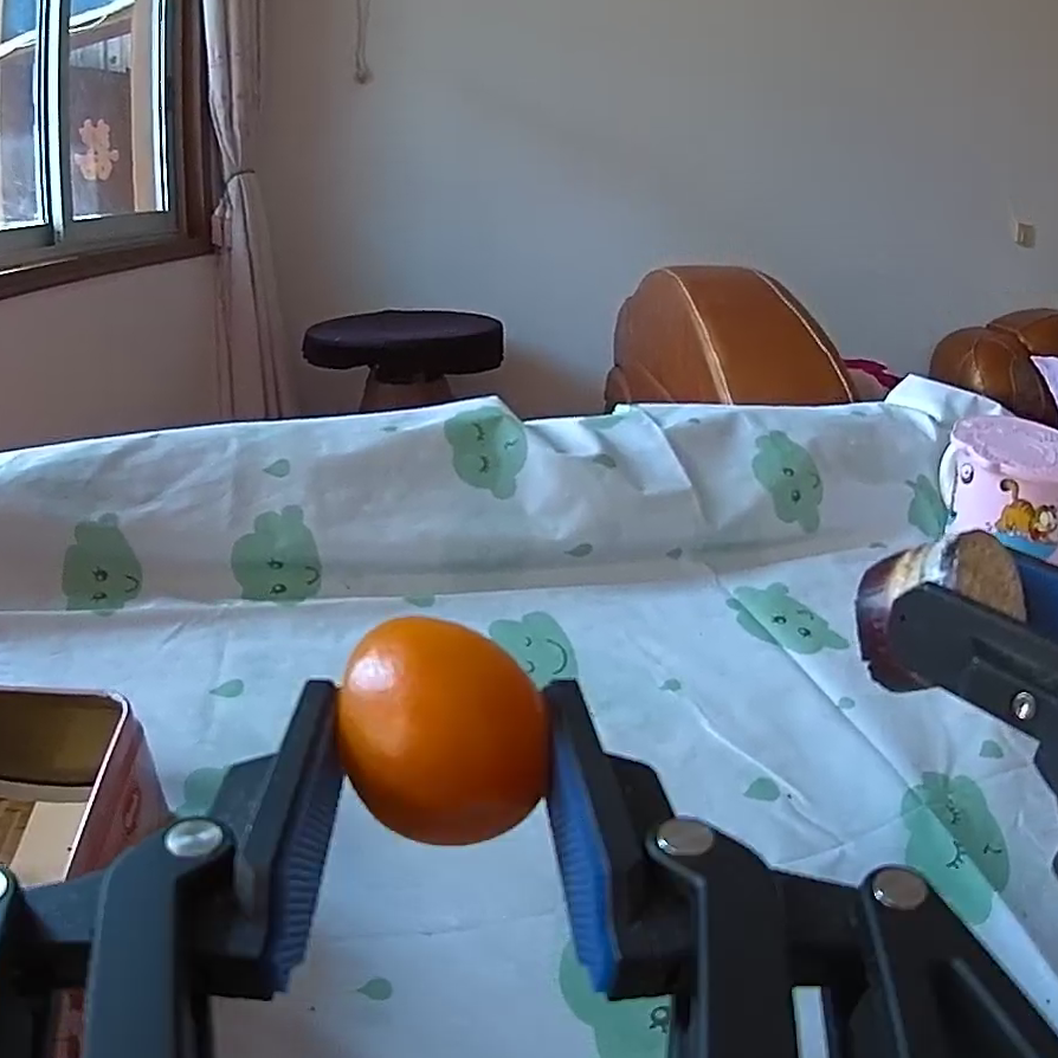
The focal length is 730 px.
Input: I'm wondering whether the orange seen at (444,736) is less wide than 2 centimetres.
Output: no
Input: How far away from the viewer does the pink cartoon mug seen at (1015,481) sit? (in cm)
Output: 28.7 centimetres
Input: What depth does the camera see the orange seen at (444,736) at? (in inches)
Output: 3.9 inches
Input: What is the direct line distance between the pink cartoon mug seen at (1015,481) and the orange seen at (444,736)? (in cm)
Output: 35.5 centimetres
